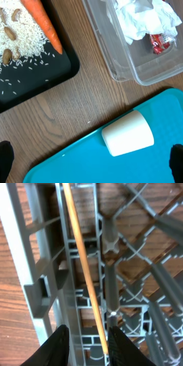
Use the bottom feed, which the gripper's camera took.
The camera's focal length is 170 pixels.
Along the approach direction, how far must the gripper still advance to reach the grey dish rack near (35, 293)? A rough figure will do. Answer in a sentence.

In the pointing direction, the distance still to close between the jaws and the grey dish rack near (35, 293) is 4cm.

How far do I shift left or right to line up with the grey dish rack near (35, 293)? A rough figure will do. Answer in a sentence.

The left-right offset of the grey dish rack near (35, 293) with respect to the end effector is 4cm left.

